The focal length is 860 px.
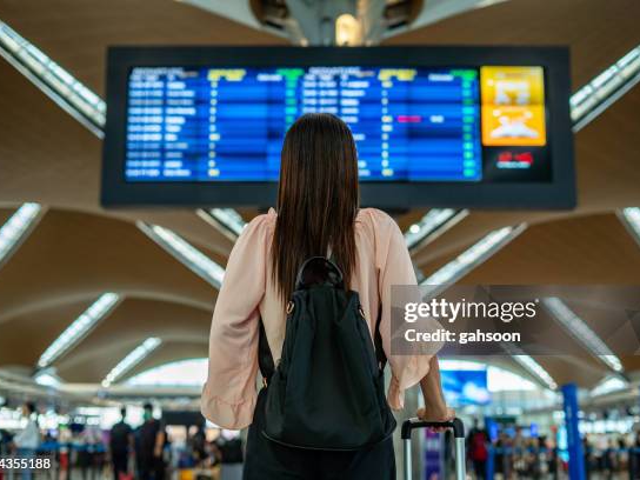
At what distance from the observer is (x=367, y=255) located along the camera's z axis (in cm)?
245

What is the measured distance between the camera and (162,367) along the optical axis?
66271 millimetres

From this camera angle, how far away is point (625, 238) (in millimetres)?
31160

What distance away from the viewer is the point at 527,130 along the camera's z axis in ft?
24.7

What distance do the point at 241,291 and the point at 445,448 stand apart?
25748 millimetres

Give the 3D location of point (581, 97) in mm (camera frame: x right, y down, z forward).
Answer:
(6143, -3355, 20209)

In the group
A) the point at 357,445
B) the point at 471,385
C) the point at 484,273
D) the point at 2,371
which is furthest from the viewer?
the point at 2,371

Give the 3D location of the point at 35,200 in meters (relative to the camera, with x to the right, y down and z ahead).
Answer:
(-7.82, -1.08, 23.79)

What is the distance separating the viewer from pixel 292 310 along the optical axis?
2237 mm

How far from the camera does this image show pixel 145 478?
54.0 feet

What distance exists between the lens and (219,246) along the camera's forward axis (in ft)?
87.4

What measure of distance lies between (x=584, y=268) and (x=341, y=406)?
3393 cm

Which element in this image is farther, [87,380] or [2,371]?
[87,380]

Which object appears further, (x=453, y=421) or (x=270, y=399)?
(x=453, y=421)

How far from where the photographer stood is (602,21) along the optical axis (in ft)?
57.8

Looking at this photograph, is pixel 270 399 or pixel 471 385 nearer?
pixel 270 399

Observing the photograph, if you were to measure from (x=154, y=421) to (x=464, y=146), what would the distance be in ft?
33.9

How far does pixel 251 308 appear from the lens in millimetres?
2458

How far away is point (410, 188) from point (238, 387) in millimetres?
5088

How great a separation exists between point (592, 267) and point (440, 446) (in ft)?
55.9

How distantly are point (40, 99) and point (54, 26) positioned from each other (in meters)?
2.72

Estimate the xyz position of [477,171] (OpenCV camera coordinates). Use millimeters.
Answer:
(1353, -593, 7425)

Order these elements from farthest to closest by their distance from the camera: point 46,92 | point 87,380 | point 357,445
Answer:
1. point 87,380
2. point 46,92
3. point 357,445
